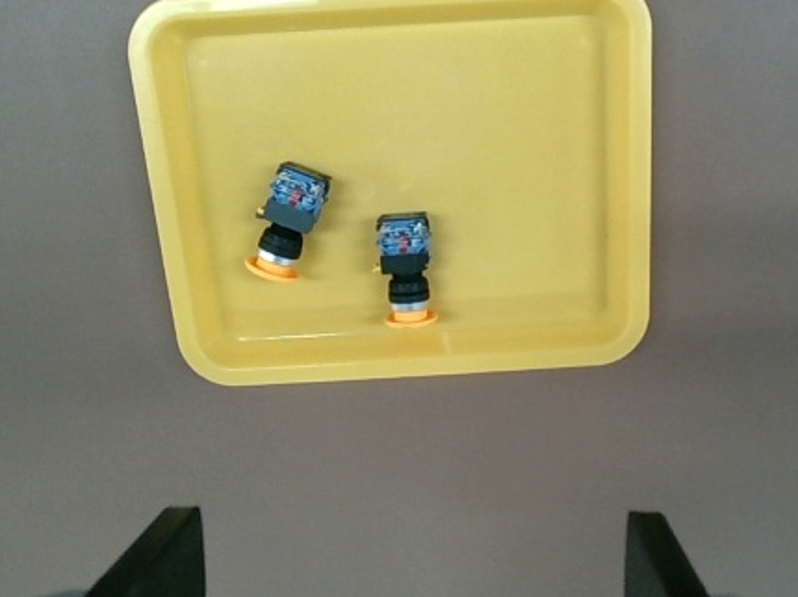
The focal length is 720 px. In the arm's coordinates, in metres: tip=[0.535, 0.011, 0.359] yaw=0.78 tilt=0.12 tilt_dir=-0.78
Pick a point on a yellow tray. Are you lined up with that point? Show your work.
Yellow tray: pixel (412, 356)
Going straight down, the gripper lands at: (449, 231)
Error right in the image ~ -0.028 m
Error up in the image ~ -0.086 m
Image right, in the arm's axes = (cos(yaw), sin(yaw)) = (cos(0.78), sin(0.78)) = (0.711, 0.703)
Image up, in the arm's axes = (-sin(yaw), cos(yaw)) = (-0.703, 0.711)
Move = error right * image right + error up * image up = -0.028 * (0.711, 0.703) + (-0.086) * (-0.703, 0.711) = (0.041, -0.081) m
Goal = tip + move = (0.535, 0.011) + (0.041, -0.081) = (0.576, -0.070) m
Length of the move = sqrt(0.041**2 + (-0.081)**2) = 0.091 m
Lined up (within 0.02 m)? 0.091 >= 0.02, so no
